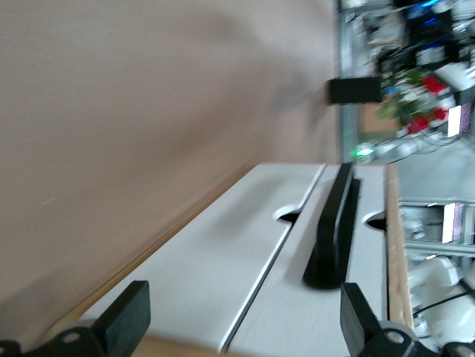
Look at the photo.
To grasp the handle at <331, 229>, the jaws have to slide right.
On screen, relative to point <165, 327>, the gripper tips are higher.
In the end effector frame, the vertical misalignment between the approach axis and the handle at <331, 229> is 1.4cm up.
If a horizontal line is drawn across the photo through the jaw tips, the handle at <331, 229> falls above it.
